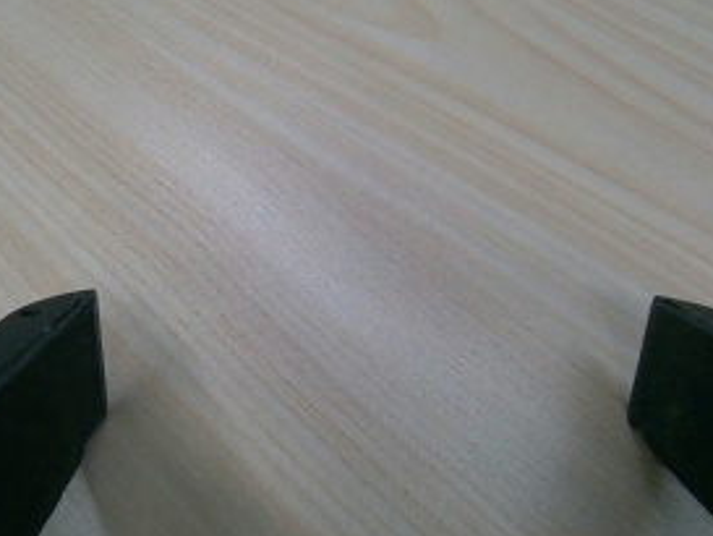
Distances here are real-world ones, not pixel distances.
The distance of pixel (129, 301) from pixel (144, 304) is about 0.3 centimetres.
distance from pixel (124, 286) to pixel (103, 380) is roughly 2.9 centimetres
The distance between the camera and pixel (129, 301) comes out to 10.5 centimetres.
Comparing pixel (103, 380) and pixel (124, 286), the smaller distance from the camera belongs to pixel (103, 380).
The Euclidean distance from pixel (139, 108) to pixel (372, 283) measures 6.8 centimetres.
